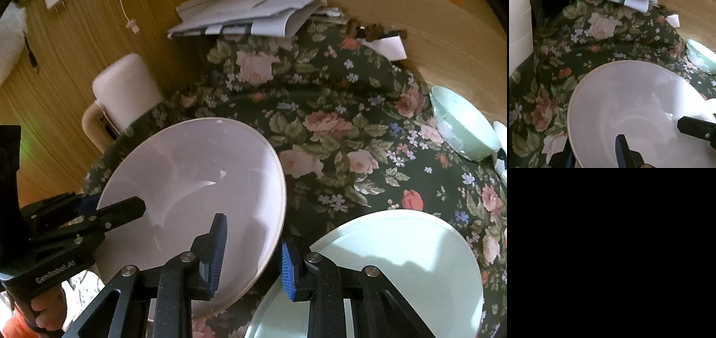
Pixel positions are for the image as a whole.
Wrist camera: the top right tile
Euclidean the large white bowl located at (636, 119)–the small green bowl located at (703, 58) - 30.3 centimeters
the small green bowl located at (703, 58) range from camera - 34.7 centimeters
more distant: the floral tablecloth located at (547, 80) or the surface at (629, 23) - the surface at (629, 23)
